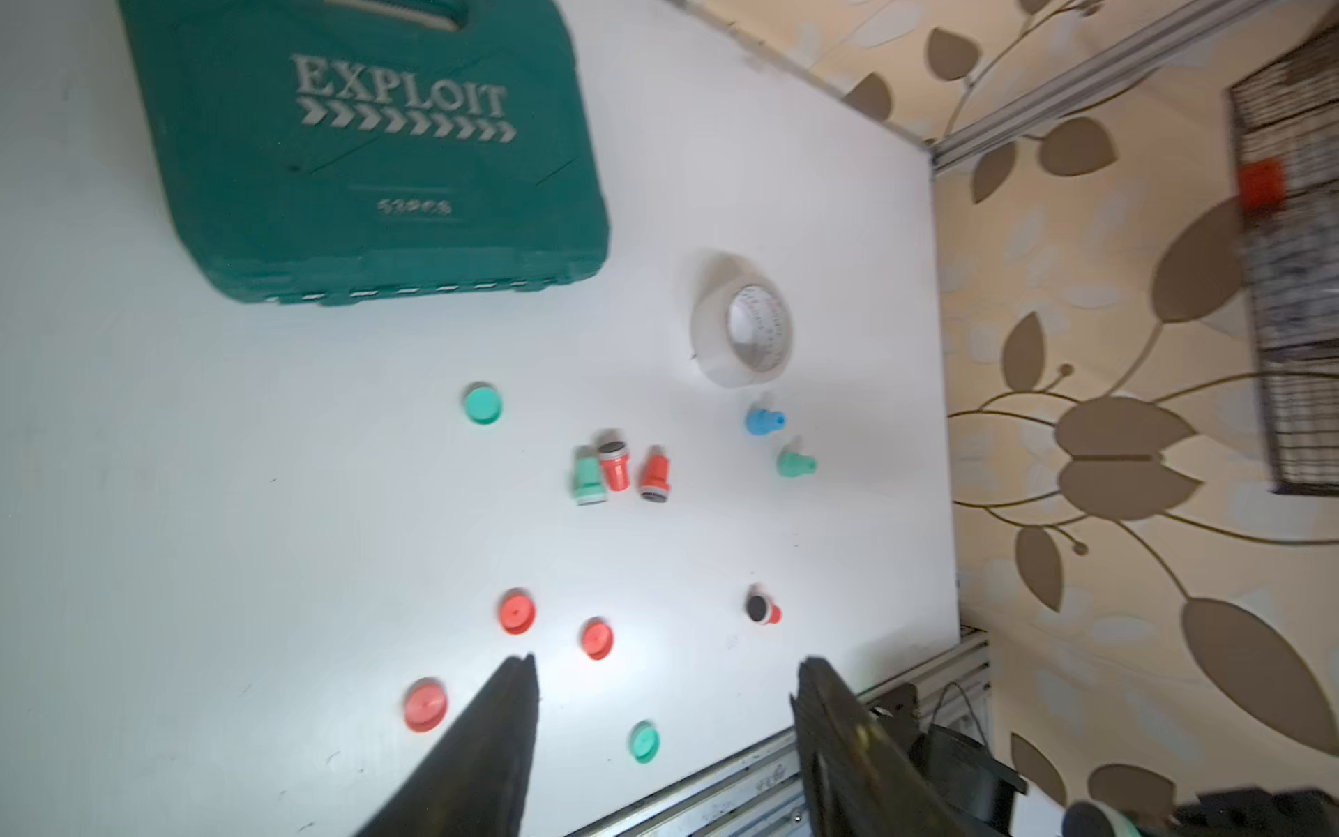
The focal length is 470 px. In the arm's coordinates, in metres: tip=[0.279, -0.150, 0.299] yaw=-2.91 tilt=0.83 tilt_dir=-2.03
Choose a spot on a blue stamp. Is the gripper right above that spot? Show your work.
Blue stamp: pixel (761, 421)
Going straight down, the gripper lands at: (434, 546)
Error right in the image ~ 0.290 m
Error up in the image ~ 0.100 m
Image right, in the arm's axes = (cos(yaw), sin(yaw)) = (cos(-2.91), sin(-2.91)) = (-0.973, -0.230)
Image up, in the arm's axes = (-sin(yaw), cos(yaw)) = (0.230, -0.973)
Move = error right * image right + error up * image up = 0.290 * (-0.973, -0.230) + 0.100 * (0.230, -0.973) = (-0.259, -0.164) m
Target = tip + move = (0.279, -0.150) + (-0.259, -0.164) = (0.020, -0.314) m
Distance to move = sqrt((-0.259)**2 + (-0.164)**2) = 0.307 m
Lined up (within 0.02 m)? 0.307 >= 0.02, so no
